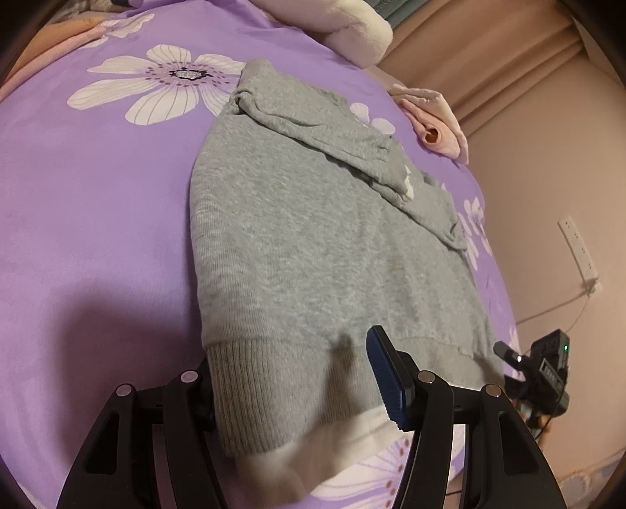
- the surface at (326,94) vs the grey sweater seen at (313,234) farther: The surface at (326,94).
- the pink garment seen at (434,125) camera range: 0.502m.
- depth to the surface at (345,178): 0.236m.
